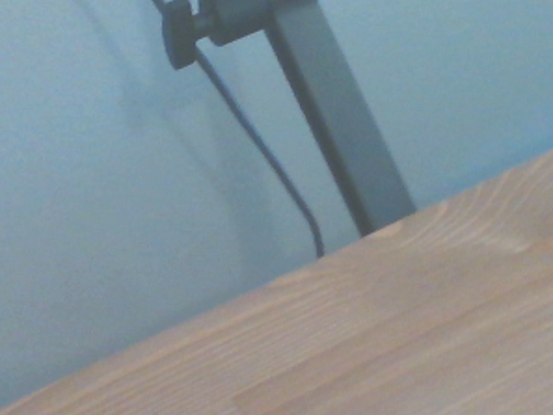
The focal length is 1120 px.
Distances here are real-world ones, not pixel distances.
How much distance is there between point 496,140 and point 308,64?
0.477m

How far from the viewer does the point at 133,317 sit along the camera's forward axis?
33.94 inches

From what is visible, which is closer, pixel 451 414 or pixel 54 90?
pixel 451 414

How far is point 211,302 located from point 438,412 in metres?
0.522

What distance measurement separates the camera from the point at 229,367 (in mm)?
408

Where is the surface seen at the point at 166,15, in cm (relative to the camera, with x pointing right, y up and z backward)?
(-5.1, 9.0, -52.7)

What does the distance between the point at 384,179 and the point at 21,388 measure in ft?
1.356

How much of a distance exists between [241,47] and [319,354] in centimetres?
38.5

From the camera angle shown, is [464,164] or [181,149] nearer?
[181,149]

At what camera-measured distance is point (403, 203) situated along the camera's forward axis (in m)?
0.537

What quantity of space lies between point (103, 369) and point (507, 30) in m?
0.585

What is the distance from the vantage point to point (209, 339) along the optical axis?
16.46 inches

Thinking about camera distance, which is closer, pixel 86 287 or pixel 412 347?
pixel 412 347

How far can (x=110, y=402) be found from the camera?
1.301 ft

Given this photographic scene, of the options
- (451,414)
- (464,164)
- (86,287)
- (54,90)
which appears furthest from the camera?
(464,164)

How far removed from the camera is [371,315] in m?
0.425

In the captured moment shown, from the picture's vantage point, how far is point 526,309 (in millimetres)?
426

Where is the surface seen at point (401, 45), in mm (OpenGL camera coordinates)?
(94, 123, -848)

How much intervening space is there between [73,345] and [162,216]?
121 mm

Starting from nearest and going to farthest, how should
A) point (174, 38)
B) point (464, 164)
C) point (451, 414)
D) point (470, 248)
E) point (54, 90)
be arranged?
point (451, 414)
point (470, 248)
point (174, 38)
point (54, 90)
point (464, 164)

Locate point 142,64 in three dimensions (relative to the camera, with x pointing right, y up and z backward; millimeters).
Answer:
(-87, 93, -730)

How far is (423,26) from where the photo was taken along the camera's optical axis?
848 millimetres

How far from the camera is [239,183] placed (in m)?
0.840
